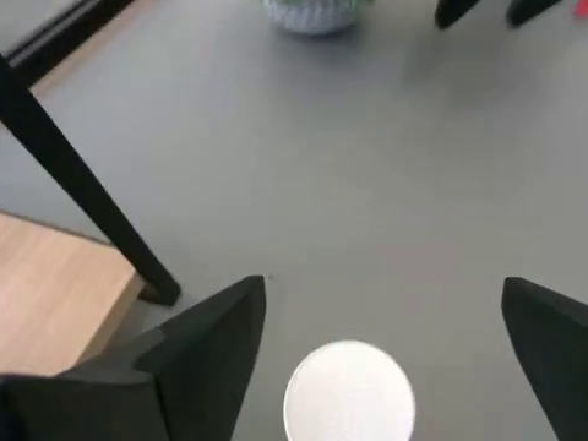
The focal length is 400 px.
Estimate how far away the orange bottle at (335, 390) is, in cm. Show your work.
Physical span: about 4.4 cm
Edge pixels: (286, 390), (412, 390)
Apparent span = 412 - 286 = 126 px
Depth = focal length * physical span / apparent span = 400 * 4.4 / 126 = 14.0 cm
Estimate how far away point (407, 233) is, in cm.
24.7
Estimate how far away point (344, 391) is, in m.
0.137
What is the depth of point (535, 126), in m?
0.300
